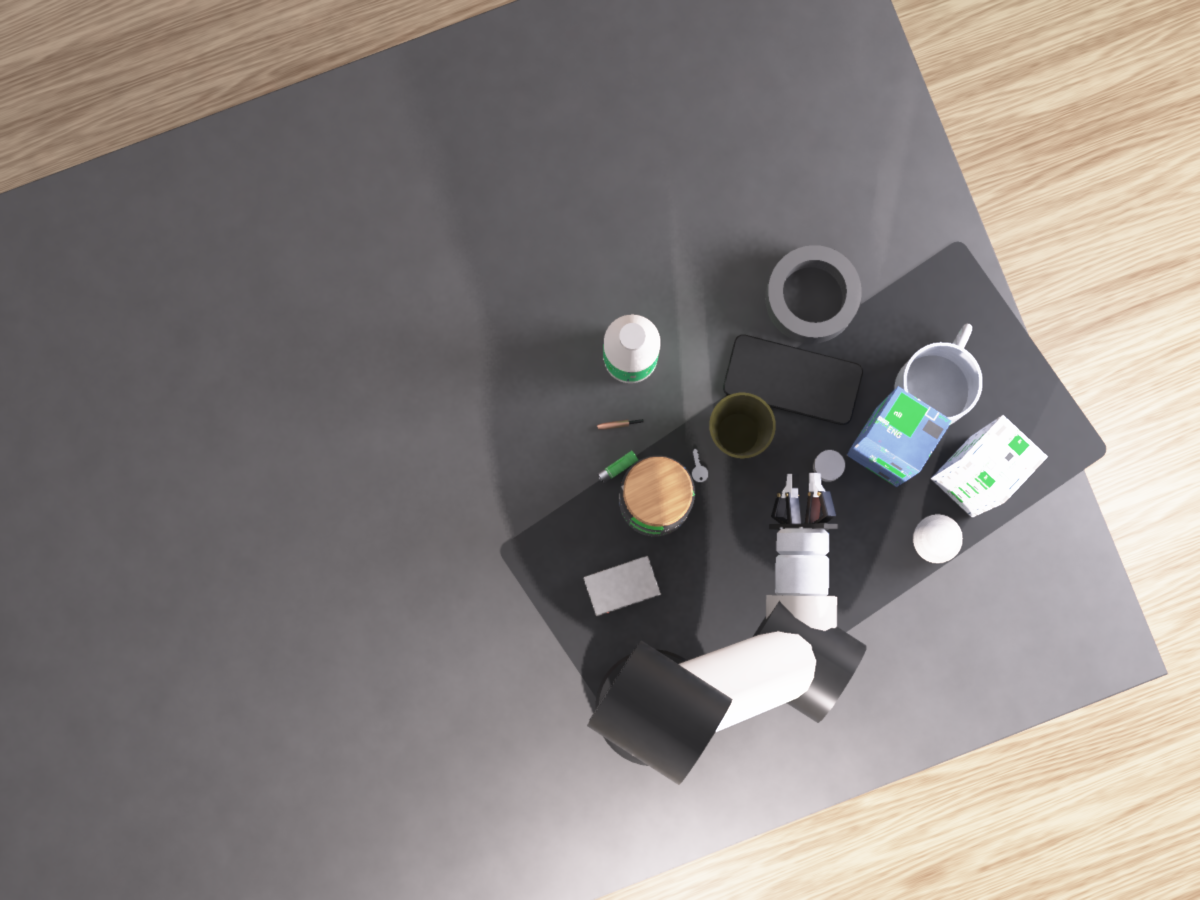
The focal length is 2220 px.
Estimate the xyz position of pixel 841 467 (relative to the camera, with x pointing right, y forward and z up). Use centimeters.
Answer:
(28.7, 264.2, -2.1)

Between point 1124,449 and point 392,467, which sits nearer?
point 392,467

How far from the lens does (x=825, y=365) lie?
8.756ft

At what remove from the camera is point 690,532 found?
2.655m

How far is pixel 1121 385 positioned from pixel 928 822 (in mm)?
738

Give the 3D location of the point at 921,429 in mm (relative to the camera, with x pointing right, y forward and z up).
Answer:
(359, 2477, 23)

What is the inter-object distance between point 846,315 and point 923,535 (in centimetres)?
27.6

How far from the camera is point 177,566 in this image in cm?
265.0

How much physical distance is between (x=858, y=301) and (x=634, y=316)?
277mm

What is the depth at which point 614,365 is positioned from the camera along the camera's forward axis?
257.6 cm

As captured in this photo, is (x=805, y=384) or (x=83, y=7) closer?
(x=805, y=384)

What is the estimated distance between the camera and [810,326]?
263.3cm

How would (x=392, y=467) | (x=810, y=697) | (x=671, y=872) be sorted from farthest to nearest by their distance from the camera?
1. (x=671, y=872)
2. (x=392, y=467)
3. (x=810, y=697)

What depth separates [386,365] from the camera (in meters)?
2.677

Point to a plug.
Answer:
(618, 424)

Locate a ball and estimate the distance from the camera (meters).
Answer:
(937, 538), 2.598 meters

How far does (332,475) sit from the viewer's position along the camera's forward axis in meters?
2.662

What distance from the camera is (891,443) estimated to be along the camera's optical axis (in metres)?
2.476

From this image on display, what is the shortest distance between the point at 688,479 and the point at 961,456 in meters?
0.308
